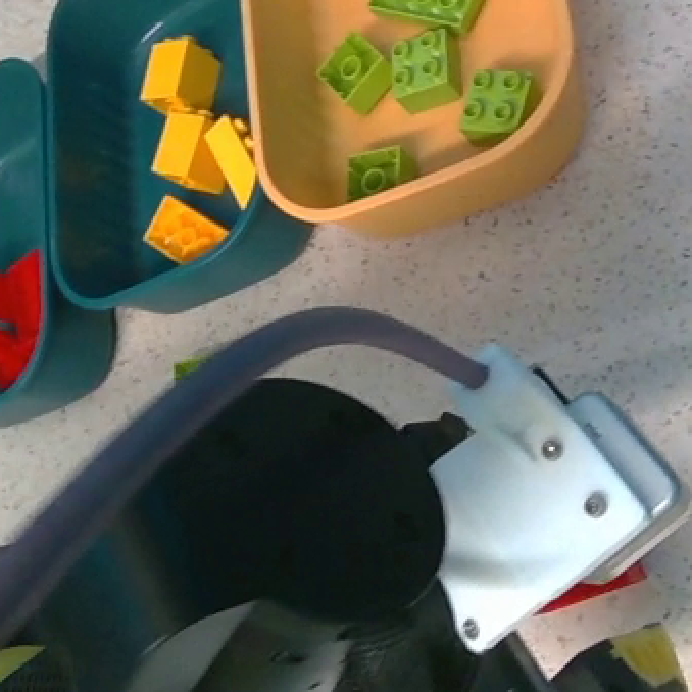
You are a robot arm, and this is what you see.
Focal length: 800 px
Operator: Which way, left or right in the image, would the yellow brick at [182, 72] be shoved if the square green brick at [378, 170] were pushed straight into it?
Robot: Left.
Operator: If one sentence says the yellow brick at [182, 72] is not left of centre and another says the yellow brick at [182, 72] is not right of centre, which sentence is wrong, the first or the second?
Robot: The first.
